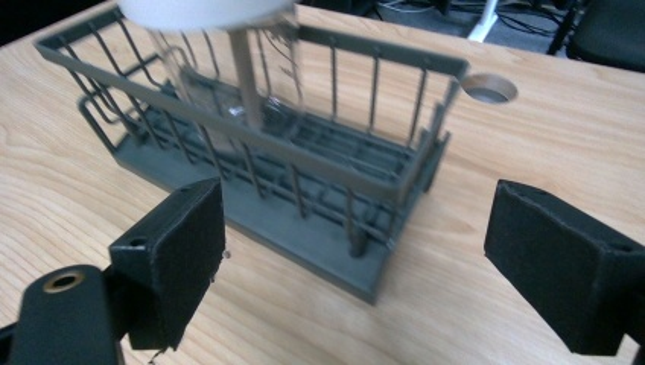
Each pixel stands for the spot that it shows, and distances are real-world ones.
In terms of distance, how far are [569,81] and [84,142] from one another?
454mm

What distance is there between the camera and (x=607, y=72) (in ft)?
1.06

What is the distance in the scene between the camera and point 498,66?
0.34 meters

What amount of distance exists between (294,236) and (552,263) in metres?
0.15

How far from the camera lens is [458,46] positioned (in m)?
0.36

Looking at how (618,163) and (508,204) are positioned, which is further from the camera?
(618,163)

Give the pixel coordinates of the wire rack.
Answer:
(305,189)

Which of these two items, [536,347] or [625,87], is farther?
[625,87]

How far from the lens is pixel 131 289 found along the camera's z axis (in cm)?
6.3

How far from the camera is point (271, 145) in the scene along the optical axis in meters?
0.14

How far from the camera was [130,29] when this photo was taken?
43.3 centimetres

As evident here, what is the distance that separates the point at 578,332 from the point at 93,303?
0.09 meters

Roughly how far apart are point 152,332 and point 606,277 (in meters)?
0.09

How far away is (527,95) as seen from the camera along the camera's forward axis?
0.31m

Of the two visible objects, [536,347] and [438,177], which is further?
[438,177]

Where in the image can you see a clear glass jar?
(221,84)

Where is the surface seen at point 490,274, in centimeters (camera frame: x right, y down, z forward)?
(10.1, 5.5, 19.7)

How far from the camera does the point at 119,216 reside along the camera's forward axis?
0.24 m

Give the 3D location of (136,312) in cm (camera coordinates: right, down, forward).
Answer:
(-3.6, 2.5, 6.4)
